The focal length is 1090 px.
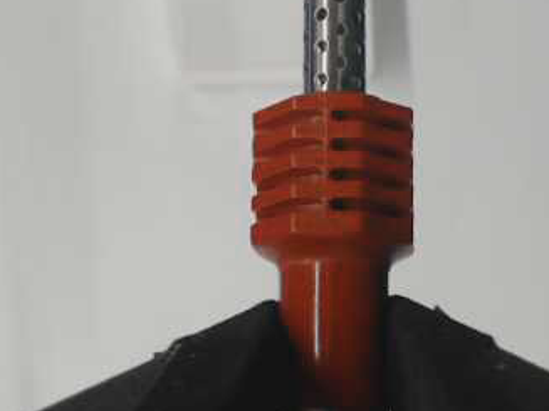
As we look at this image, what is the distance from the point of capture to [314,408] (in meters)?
0.147

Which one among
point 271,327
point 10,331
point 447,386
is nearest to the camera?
point 447,386

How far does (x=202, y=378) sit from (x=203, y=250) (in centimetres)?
22.2

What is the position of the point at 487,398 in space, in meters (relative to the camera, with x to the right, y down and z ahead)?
(0.019, 0.018, 0.097)

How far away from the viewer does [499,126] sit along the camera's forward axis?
338mm

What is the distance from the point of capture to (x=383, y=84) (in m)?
0.340

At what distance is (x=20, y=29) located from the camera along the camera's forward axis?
34.1 centimetres

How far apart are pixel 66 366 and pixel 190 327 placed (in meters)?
0.038

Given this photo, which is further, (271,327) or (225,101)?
(225,101)

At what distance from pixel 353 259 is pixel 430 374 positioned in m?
0.044

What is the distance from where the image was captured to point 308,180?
153 millimetres

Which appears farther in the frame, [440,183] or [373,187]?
[440,183]

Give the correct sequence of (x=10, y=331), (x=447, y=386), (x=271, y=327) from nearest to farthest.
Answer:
(x=447, y=386) < (x=271, y=327) < (x=10, y=331)

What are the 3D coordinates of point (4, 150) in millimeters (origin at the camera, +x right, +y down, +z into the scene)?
(-81, -16, 335)

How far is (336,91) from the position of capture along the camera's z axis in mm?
158

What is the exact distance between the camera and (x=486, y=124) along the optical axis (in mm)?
338

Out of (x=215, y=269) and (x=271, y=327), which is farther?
(x=215, y=269)

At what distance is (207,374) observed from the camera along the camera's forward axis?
0.357ft

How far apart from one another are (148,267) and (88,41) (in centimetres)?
7.2

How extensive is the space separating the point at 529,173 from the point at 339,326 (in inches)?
7.91

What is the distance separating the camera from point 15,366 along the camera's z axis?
0.323 meters

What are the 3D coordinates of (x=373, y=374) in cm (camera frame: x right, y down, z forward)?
(1.4, 2.3, 14.9)
